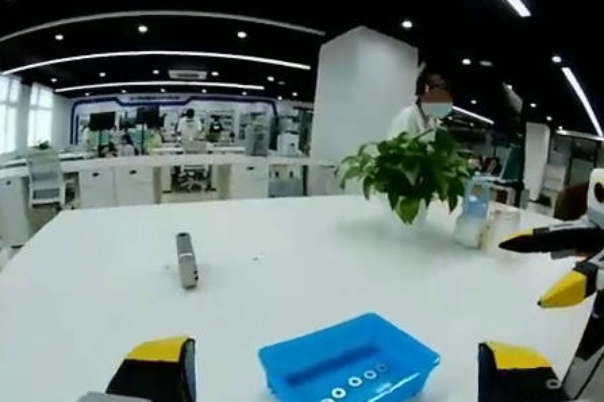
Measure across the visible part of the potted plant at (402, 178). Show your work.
Actual span ≈ 32.8 cm
Edge pixels: (362, 190), (468, 161)
Apparent span = √((468 − 362)² + (190 − 161)²) = 110 px
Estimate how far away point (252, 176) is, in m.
2.645
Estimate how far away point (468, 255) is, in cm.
72.1
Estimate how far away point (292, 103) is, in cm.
552.4
